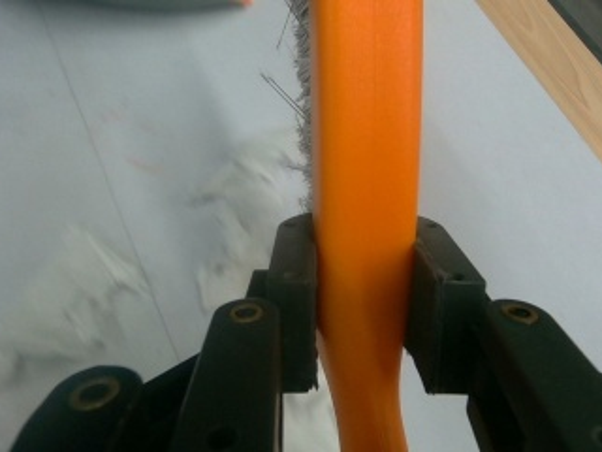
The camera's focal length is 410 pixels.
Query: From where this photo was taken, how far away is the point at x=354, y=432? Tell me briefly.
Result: From where the picture was taken, the point at x=354, y=432 is about 9.7 centimeters away.
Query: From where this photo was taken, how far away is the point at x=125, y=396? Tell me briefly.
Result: From where the picture was taken, the point at x=125, y=396 is about 5.8 centimeters away.
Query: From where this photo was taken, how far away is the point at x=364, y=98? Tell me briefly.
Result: From where the picture was taken, the point at x=364, y=98 is about 8.1 centimeters away.
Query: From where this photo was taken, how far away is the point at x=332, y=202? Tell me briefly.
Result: From where the picture was taken, the point at x=332, y=202 is about 8.6 centimeters away.
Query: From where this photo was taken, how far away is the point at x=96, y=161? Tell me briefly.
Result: From where the picture was taken, the point at x=96, y=161 is about 22.6 centimeters away.
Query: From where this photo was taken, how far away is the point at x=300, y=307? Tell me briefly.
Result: From where the picture was taken, the point at x=300, y=307 is about 7.7 centimeters away.
